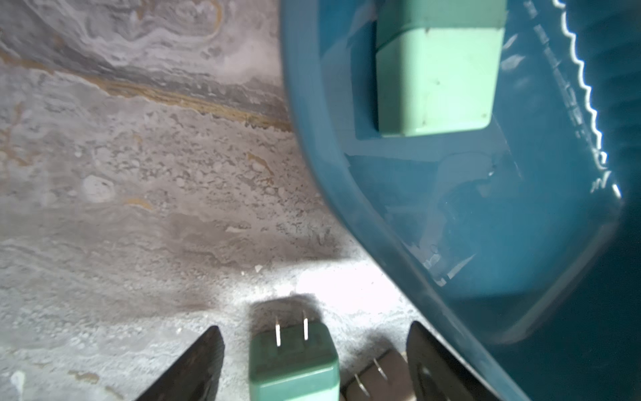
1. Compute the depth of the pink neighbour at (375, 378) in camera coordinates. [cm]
13.3 cm
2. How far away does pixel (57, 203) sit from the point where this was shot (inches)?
3.3 in
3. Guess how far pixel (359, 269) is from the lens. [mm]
122 mm
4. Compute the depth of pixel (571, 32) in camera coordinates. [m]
0.107 m
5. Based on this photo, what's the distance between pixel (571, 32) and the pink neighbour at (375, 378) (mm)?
196 mm
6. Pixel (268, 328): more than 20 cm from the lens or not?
no
